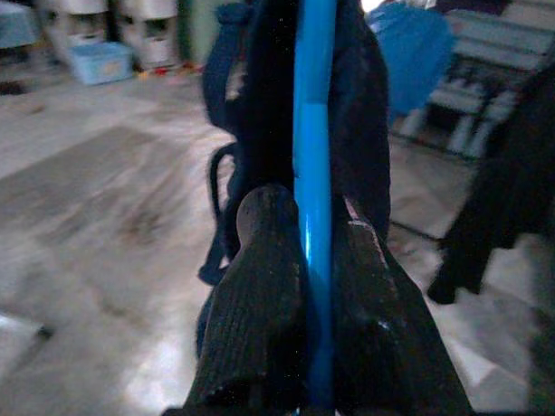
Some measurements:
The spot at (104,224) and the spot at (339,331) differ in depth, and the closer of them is the spot at (339,331).
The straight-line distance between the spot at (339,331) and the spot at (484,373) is 105.5 centimeters.
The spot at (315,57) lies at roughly 8.6 centimeters from the camera.
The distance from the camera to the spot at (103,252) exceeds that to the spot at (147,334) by 17.4 centimeters.
